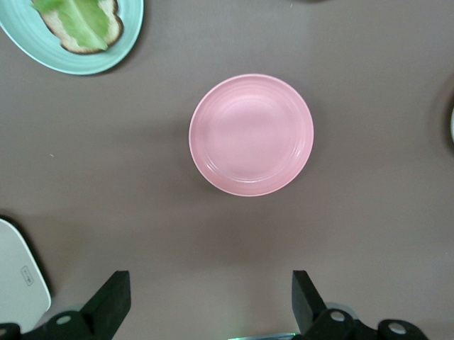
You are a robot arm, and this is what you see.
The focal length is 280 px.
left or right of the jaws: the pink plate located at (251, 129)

right

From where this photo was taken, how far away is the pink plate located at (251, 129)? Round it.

45 cm

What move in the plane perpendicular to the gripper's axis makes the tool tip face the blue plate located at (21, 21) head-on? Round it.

28 cm to the left, 25 cm up

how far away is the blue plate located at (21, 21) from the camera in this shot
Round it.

38 cm

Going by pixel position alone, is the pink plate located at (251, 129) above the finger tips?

yes

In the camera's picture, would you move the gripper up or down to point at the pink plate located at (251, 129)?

up

